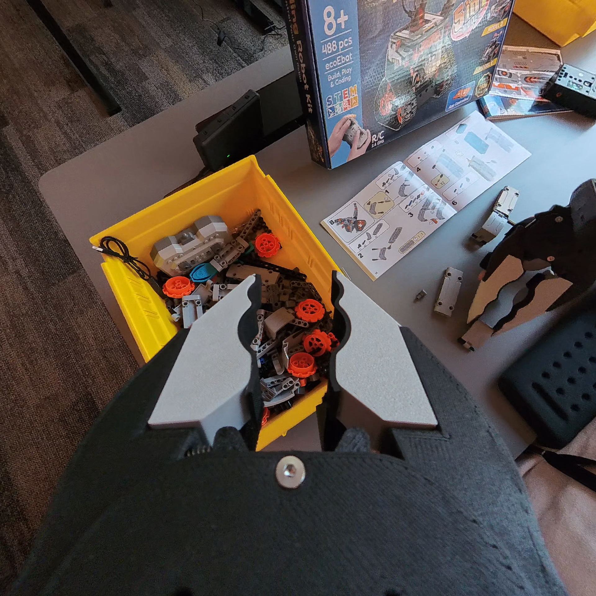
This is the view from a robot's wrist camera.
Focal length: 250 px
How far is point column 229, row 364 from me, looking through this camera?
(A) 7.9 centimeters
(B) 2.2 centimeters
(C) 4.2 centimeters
A
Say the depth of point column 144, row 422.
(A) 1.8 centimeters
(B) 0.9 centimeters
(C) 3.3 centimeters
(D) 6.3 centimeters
D
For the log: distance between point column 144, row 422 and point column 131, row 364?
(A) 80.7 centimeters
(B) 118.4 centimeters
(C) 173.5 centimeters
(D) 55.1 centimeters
B
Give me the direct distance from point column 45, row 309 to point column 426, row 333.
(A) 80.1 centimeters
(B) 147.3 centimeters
B
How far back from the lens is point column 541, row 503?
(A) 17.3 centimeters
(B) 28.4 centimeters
B
